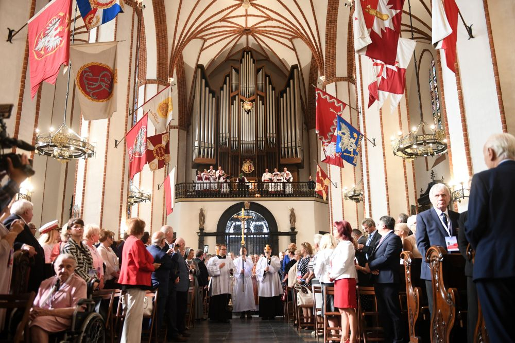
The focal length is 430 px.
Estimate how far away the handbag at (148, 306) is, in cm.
572.7
